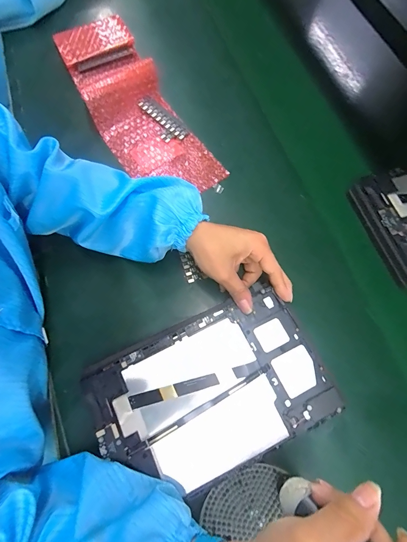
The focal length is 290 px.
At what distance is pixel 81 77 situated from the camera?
19.23 inches

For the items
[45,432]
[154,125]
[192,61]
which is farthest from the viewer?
[192,61]

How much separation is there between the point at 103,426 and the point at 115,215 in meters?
0.224

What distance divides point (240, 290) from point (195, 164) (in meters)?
0.211

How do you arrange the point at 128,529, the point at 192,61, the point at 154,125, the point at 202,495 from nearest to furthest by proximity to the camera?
the point at 128,529
the point at 202,495
the point at 154,125
the point at 192,61

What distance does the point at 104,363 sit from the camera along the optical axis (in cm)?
32.3

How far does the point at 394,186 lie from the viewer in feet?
1.295

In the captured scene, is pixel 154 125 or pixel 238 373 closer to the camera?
pixel 238 373

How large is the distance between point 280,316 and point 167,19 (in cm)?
67.0

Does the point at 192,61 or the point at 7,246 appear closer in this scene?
the point at 7,246

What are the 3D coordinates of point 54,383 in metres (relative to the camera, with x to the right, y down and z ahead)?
(-0.170, 0.128, 0.335)

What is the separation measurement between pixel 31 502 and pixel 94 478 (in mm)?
52

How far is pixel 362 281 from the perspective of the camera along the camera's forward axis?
15.07 inches

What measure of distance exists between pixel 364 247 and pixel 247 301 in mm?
191

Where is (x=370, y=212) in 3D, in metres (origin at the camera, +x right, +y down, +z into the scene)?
(0.220, -0.077, 0.387)

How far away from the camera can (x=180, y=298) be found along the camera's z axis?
0.371 metres

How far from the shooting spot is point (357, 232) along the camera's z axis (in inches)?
15.75

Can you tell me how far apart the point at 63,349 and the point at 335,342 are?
1.084 feet

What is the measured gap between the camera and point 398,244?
0.368 m

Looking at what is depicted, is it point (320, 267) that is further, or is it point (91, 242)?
point (320, 267)

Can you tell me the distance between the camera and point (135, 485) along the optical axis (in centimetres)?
26.7

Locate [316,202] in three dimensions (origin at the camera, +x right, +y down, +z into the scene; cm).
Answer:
(17.0, -10.3, 44.1)

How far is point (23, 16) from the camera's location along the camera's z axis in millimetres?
528
